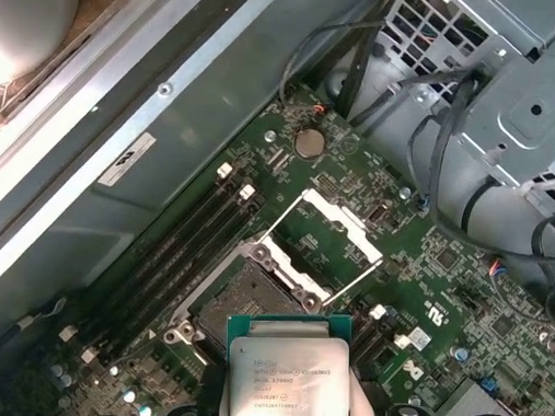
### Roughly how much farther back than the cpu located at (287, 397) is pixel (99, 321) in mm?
136mm farther.

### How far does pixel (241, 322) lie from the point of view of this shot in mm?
It's roughly 157mm from the lens.

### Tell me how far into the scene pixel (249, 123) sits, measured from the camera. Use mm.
Maybe 303mm.

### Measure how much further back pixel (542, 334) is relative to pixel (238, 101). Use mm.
Something like 41mm.

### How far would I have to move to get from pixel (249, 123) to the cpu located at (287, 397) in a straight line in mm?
About 197mm, straight-line.

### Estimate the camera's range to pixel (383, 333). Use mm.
Its depth is about 286mm.

